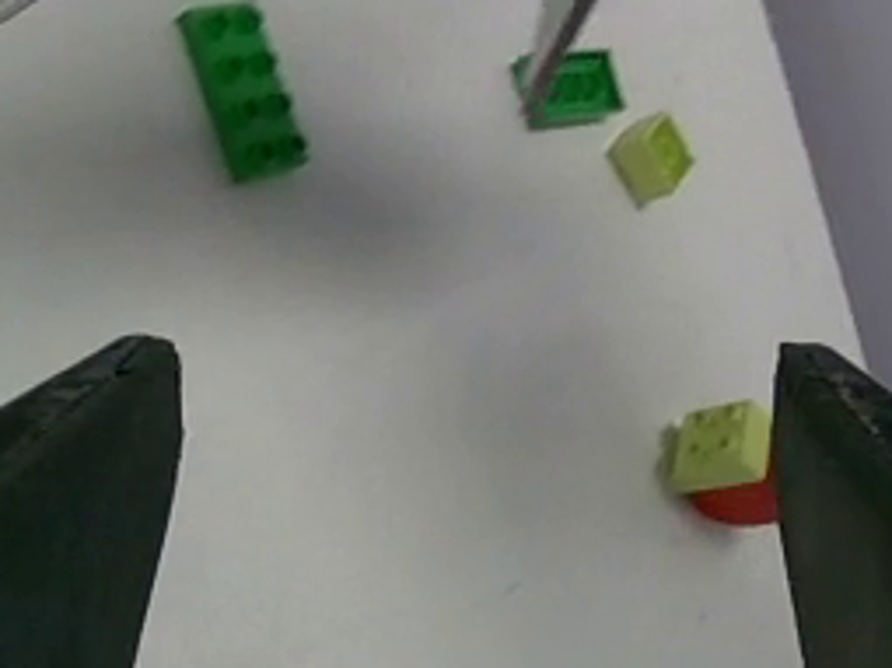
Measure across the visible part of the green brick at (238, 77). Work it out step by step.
Physical span ~ 6.3 cm
Endpoints: (214, 9), (273, 174)
Span in the image = sqrt((273 - 214)**2 + (174 - 9)**2) = 175 px
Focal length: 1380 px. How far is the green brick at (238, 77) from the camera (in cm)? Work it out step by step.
Distance = focal length * physical span / span in the image = 1380 * 6.3 / 175 = 49.7 cm
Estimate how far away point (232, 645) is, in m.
0.438
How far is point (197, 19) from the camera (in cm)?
48.4
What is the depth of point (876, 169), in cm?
86.7
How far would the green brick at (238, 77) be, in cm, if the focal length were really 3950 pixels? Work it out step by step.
Distance = focal length * physical span / span in the image = 3950 * 6.3 / 175 = 142.2 cm
